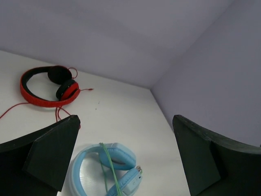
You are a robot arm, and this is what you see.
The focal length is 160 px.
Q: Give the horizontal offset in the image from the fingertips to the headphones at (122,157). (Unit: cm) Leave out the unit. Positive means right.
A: -2
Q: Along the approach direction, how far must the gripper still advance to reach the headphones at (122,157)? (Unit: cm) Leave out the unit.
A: 8
